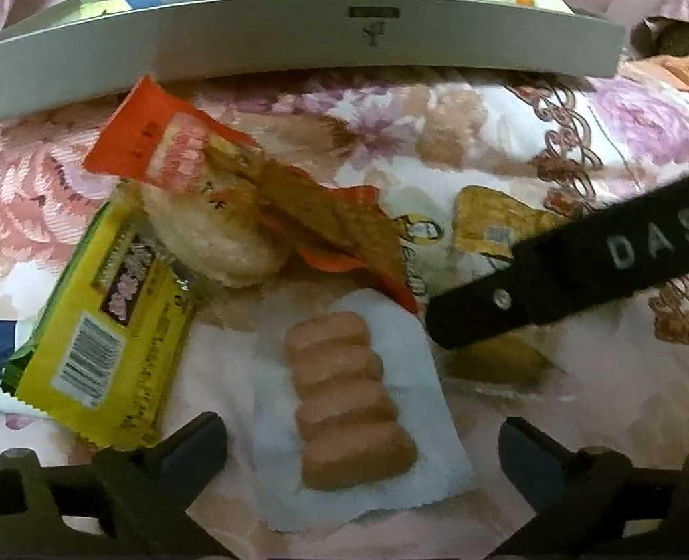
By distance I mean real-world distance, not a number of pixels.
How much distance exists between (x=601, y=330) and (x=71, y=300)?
0.208 metres

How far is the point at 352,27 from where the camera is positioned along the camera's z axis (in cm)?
20.3

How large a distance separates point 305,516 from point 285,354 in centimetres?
6.0

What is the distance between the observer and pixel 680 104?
28.3 centimetres

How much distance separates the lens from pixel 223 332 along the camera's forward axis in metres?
0.185

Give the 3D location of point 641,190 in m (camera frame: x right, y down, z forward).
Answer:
(0.191, -0.060, 0.280)

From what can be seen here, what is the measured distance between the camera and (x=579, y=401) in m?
0.171

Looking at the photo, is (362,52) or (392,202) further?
(392,202)

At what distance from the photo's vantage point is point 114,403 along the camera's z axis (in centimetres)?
13.9

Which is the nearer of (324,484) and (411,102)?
(324,484)

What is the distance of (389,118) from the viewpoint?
0.242 metres

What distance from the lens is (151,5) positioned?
363 millimetres

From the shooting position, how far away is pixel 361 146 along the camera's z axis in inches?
9.85

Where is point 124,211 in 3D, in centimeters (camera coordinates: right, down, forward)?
(-8.0, -2.5, 16.9)

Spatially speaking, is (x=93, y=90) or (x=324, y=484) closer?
(x=324, y=484)

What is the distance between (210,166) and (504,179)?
16.6cm

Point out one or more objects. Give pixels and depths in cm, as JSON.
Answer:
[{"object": "yellow-green packet", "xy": [110, 339], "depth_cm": 14.5}, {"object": "round biscuit", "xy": [211, 239], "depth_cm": 17.0}, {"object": "orange packet", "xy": [224, 172], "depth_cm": 18.4}]

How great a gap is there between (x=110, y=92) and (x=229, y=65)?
0.054 m
